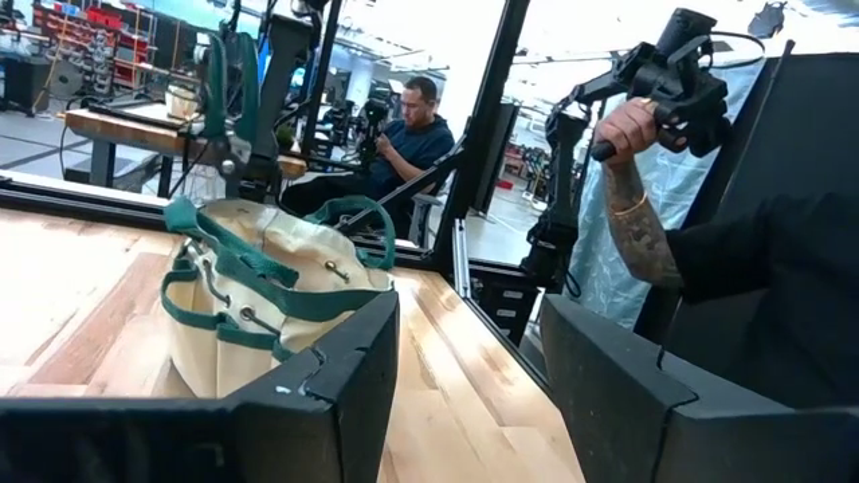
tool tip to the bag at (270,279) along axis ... 0.134 meters.
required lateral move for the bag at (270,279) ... Left.
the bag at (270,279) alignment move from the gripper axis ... 0.104 meters left, 0.050 meters down.
